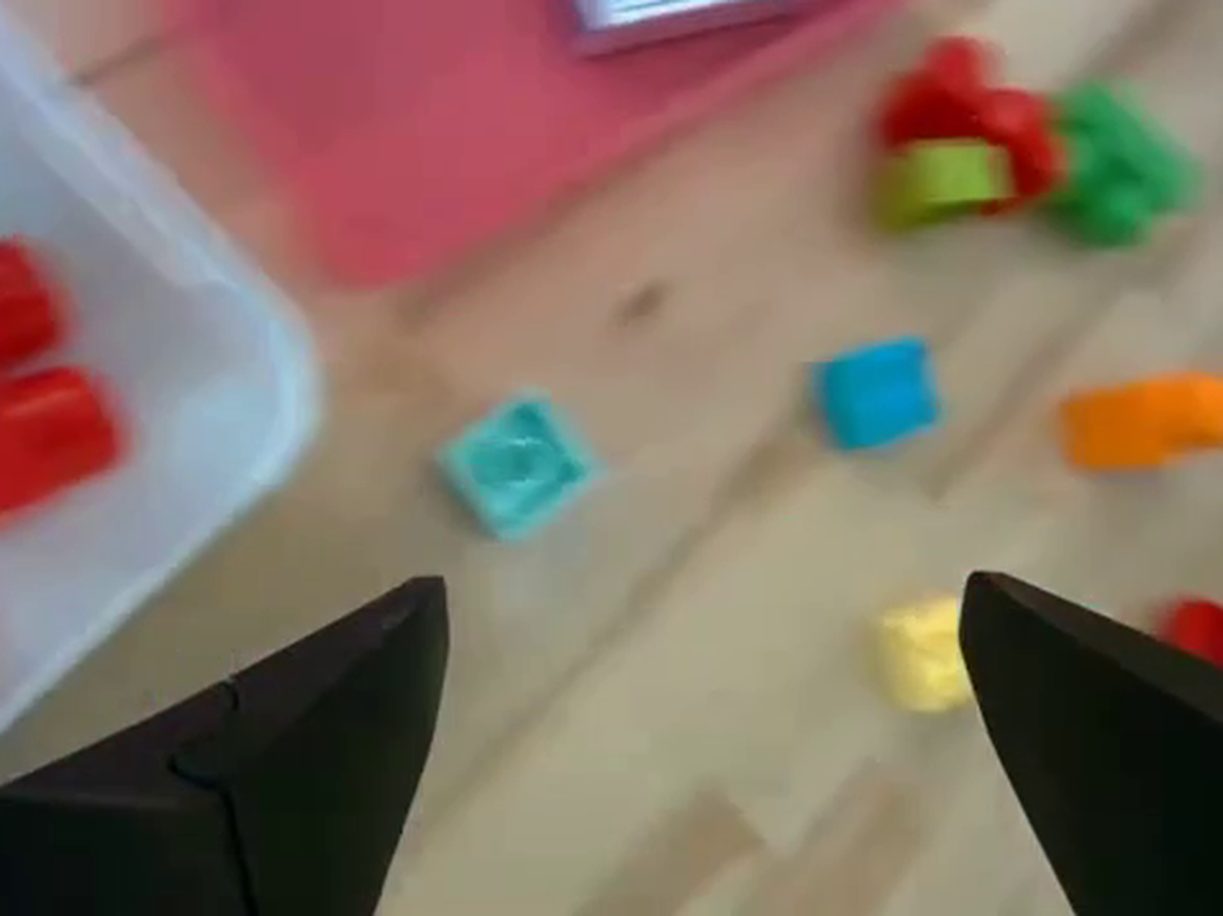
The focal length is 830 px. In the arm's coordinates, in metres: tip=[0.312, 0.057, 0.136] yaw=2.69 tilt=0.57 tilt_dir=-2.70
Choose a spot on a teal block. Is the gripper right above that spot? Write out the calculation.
Teal block: pixel (514, 468)
Spot straight below the gripper: (482, 568)
Error right in the image ≈ 0.004 m
Error up in the image ≈ 0.029 m
Image right, in the arm's axes = (cos(yaw), sin(yaw)) = (cos(2.69), sin(2.69)) = (-0.900, 0.436)
Image up, in the arm's axes = (-sin(yaw), cos(yaw)) = (-0.436, -0.900)
Move = error right · image right + error up · image up = 0.004 · (-0.900, 0.436) + 0.029 · (-0.436, -0.900) = (-0.016, -0.024) m
Goal = tip + move = (0.312, 0.057) + (-0.016, -0.024) = (0.296, 0.033) m
Distance to move = √((-0.016)² + (-0.024)²) = 0.029 m
Lined up (within 0.02 m)? 0.029 ≥ 0.02, so no
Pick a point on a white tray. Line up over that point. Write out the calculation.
White tray: pixel (193, 378)
Spot straight below the gripper: (482, 568)
Error right in the image ≈ -0.079 m
Error up in the image ≈ 0.053 m
Image right, in the arm's axes = (cos(yaw), sin(yaw)) = (cos(2.69), sin(2.69)) = (-0.900, 0.436)
Image up, in the arm's axes = (-sin(yaw), cos(yaw)) = (-0.436, -0.900)
Move = error right · image right + error up · image up = -0.079 · (-0.900, 0.436) + 0.053 · (-0.436, -0.900) = (0.048, -0.082) m
Goal = tip + move = (0.312, 0.057) + (0.048, -0.082) = (0.360, -0.025) m
Distance to move = √(0.048² + (-0.082)²) = 0.095 m
Lined up before the move (within 0.02 m)? 0.095 ≥ 0.02, so no
